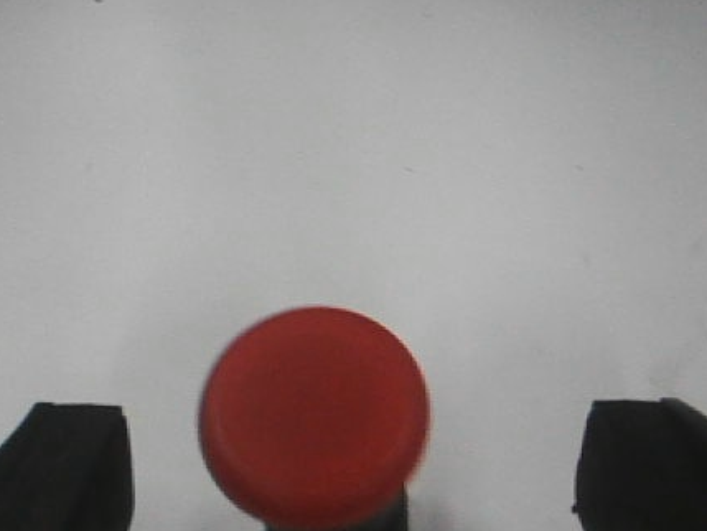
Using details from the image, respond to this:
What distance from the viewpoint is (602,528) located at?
0.108 m

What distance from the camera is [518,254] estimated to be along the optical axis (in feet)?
0.792

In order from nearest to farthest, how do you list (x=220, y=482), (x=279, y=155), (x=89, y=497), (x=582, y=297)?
(x=89, y=497), (x=220, y=482), (x=582, y=297), (x=279, y=155)

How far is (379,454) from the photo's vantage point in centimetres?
13.1

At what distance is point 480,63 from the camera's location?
291 mm

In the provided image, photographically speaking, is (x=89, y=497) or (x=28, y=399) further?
(x=28, y=399)

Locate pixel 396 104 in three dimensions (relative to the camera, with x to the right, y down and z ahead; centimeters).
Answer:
(1.5, -5.5, 27.9)

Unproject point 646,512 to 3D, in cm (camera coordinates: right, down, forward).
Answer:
(3.4, 2.9, 9.6)

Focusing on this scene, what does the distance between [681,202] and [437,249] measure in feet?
0.257

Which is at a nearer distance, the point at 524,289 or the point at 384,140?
the point at 524,289

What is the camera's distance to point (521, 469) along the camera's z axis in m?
0.203

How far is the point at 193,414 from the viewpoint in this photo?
8.45 inches

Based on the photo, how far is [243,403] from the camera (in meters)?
0.135

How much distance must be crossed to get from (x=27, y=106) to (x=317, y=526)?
0.213m

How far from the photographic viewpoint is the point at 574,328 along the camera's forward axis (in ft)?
0.744

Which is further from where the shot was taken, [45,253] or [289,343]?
[45,253]

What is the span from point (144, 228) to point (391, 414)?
0.138m

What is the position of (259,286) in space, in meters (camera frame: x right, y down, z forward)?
(-0.027, 0.006, 0.237)

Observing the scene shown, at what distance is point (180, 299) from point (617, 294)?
0.409 ft

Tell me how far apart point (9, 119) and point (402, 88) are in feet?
0.446

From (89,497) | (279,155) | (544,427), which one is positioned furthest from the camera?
(279,155)

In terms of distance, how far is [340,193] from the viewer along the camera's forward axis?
0.255 metres

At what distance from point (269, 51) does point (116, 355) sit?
0.431 feet
